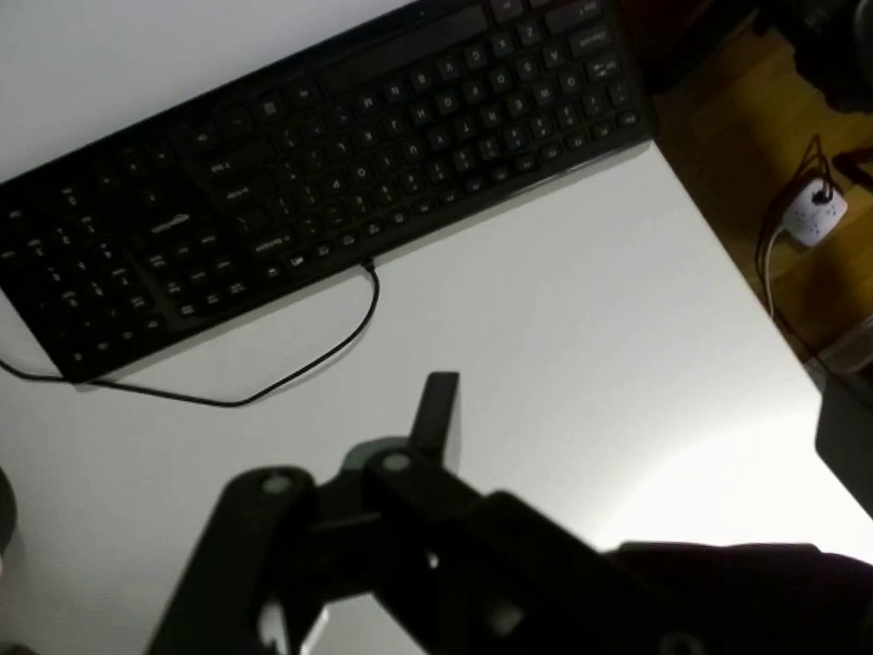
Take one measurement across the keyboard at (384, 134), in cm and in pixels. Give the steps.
Actual span ≈ 42.9 cm
Edge pixels: (9, 297), (622, 31)
Span in the image = √((622 - 9)² + (297 - 31)²) = 668 px
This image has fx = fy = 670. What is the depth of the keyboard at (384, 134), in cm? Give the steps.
Distance from the camera = focal length × actual span / span in the image = 670 × 42.9 / 668 = 43.0 cm
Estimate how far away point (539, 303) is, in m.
0.499
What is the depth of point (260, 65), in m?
0.424
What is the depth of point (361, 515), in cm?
11.2
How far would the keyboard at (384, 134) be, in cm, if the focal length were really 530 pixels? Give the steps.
Distance from the camera = focal length × actual span / span in the image = 530 × 42.9 / 668 = 34.0 cm
